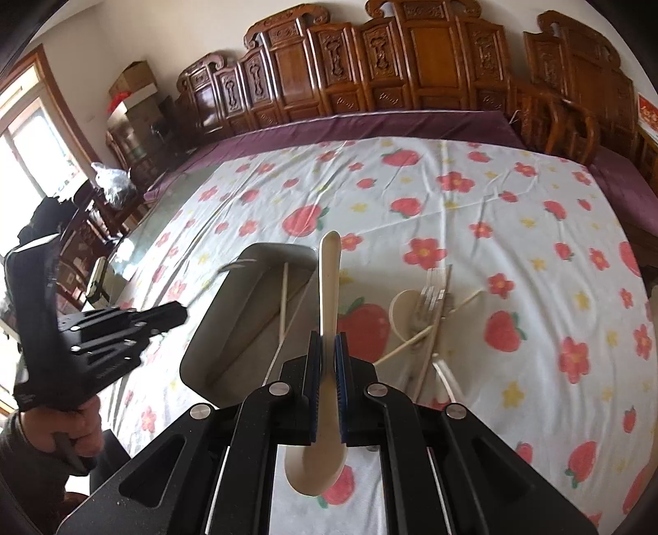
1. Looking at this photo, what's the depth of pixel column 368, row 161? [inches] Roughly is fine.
19 inches
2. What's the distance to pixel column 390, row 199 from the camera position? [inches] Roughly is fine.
16 inches
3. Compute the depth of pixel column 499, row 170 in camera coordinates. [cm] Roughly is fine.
38 centimetres
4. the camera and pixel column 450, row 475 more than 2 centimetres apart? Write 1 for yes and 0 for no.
1
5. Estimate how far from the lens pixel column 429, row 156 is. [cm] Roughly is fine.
45 centimetres
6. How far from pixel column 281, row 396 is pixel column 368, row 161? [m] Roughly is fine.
0.51 metres
